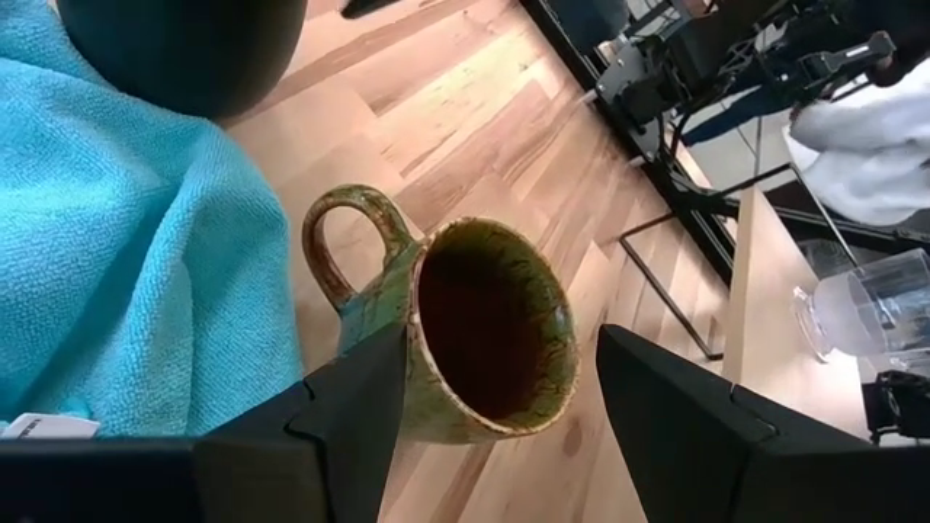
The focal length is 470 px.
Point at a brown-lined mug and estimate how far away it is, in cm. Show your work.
Pixel: (467, 284)
Edges: (339, 344), (550, 270)
Size in pixels = sqrt((550 - 339)**2 + (344 - 270)**2) = 224 px
Actual size ~ 11.6 cm
Distance from the camera = focal length * actual size / size in pixels = 470 * 11.6 / 224 = 24.3 cm
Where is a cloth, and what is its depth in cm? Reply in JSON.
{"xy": [150, 333], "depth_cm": 18.6}
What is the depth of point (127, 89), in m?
0.220
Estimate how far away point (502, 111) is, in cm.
47.5
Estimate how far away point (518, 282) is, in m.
0.256
